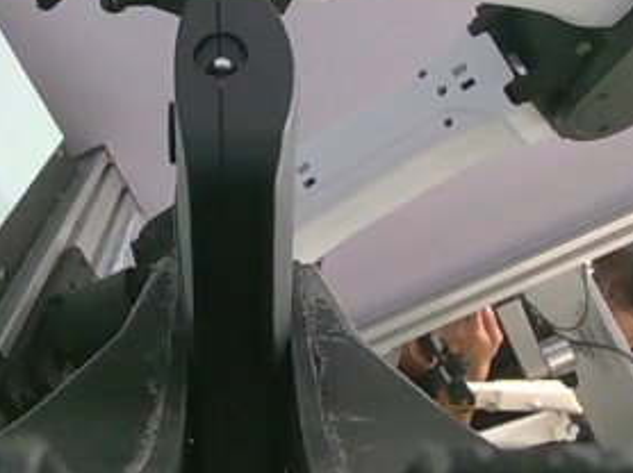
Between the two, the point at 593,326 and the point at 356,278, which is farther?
the point at 593,326

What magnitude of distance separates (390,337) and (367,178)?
1.587ft

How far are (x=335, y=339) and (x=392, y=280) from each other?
856 mm

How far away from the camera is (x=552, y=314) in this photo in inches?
43.44

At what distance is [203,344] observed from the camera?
0.278 ft

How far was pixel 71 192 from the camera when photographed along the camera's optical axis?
747mm

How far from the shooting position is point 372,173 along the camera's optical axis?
1.596 feet

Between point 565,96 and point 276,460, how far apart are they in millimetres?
386

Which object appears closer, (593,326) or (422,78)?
(422,78)

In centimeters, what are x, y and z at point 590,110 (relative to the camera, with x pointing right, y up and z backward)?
(13.6, 6.4, -44.9)

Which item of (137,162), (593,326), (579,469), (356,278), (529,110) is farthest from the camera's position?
(593,326)

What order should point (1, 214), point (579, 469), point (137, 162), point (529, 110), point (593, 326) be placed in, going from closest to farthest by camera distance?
point (579, 469) → point (529, 110) → point (1, 214) → point (137, 162) → point (593, 326)

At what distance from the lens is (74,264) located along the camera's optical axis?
65.1 cm

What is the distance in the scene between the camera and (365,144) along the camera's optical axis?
490 mm

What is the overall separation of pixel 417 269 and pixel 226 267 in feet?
2.857

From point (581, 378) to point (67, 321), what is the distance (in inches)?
30.33

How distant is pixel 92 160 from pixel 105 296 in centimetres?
29.4

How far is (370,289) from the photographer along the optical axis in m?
0.951

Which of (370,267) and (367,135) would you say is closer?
(367,135)

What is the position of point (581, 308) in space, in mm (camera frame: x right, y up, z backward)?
(315, -83, -1100)

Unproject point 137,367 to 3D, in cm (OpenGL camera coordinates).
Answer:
(-1.8, -1.3, -9.0)

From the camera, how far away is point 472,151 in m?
0.482

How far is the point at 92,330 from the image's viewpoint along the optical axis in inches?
21.93
